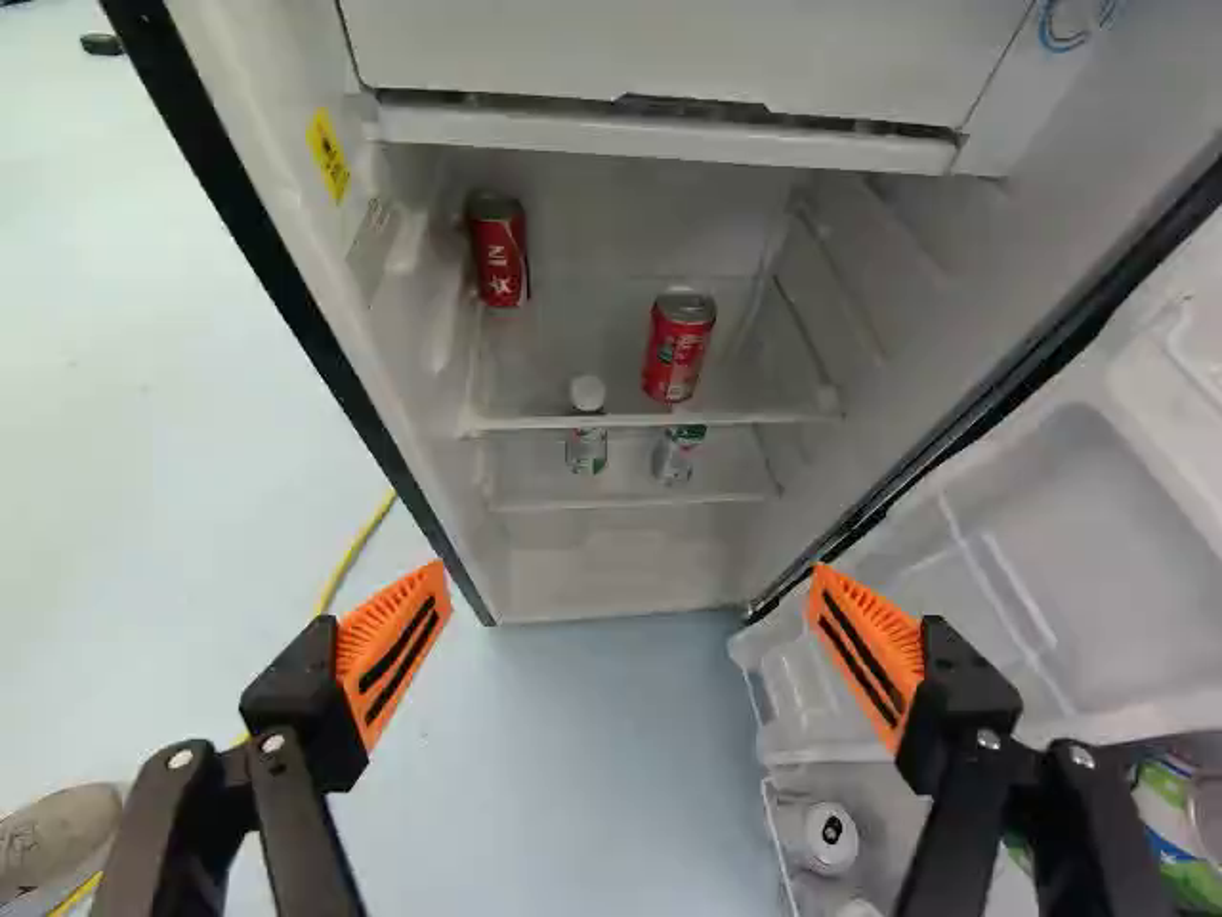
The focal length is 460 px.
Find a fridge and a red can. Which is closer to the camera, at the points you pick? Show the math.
Fridge: pixel (940, 209), depth ≈ 34.3 cm
Red can: pixel (684, 314), depth ≈ 39.7 cm
Depths: 34.3 < 39.7
Closer to the camera: fridge
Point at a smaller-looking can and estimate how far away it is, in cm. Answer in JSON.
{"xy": [673, 463], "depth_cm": 57.9}
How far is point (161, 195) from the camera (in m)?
1.248
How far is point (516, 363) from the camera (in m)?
0.664
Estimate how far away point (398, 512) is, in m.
0.804
